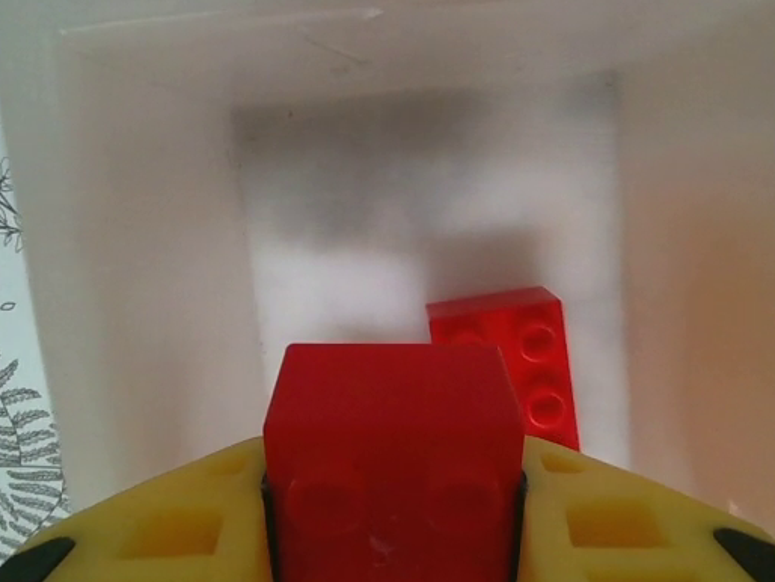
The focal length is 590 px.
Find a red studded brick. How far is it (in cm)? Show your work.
Position in the image: (392, 450)
Edges: (267, 479), (519, 479)
Size in pixels = 519 - 267 = 252 px
True size ≈ 3.2 cm
Depth = focal length · true size / size in pixels = 590 · 3.2 / 252 = 7.5 cm
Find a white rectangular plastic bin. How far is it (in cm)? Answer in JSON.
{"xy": [134, 269], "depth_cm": 9.7}
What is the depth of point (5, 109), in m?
0.08
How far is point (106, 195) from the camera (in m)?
0.09
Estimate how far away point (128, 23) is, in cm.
7.8
